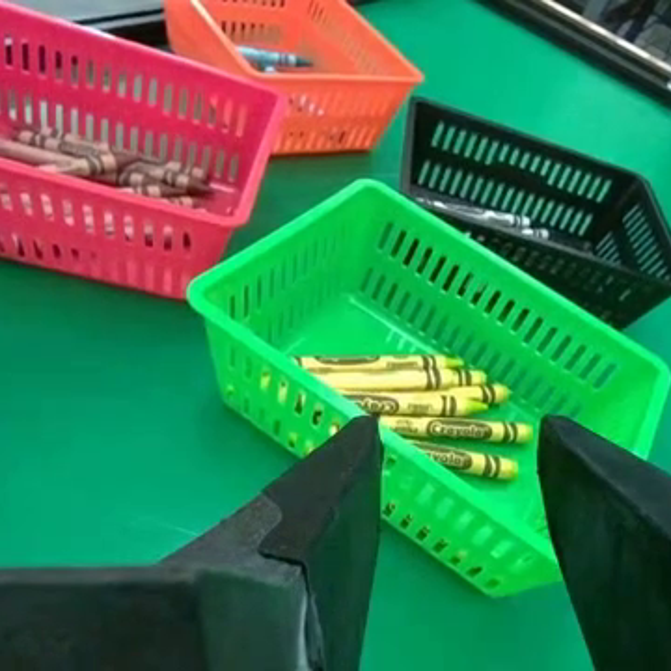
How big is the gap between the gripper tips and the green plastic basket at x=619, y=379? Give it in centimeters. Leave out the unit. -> 15.7
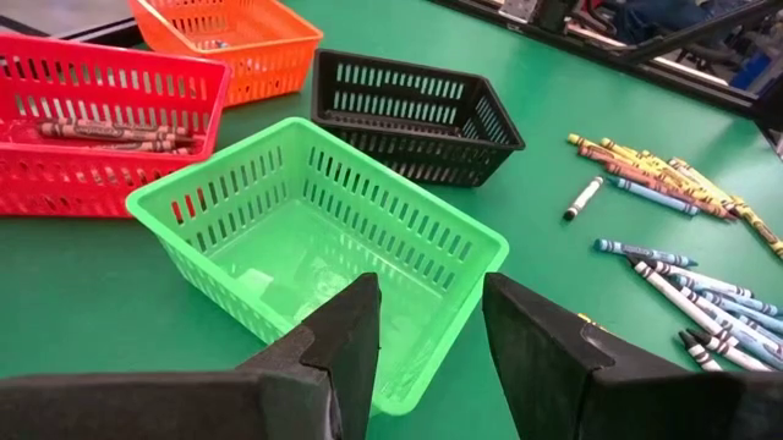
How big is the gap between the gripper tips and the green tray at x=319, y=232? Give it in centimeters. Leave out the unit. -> 16.2
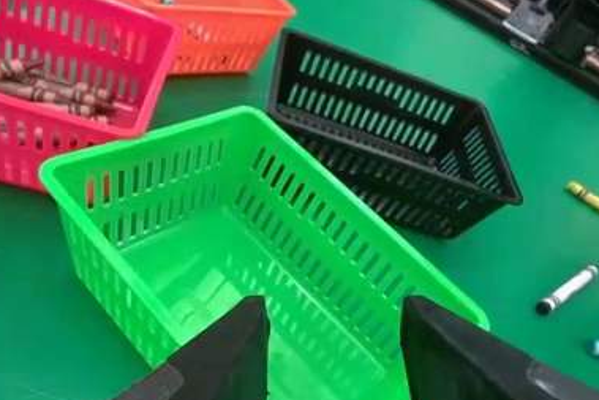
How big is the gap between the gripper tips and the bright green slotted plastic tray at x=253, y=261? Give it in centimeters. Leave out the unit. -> 16.7
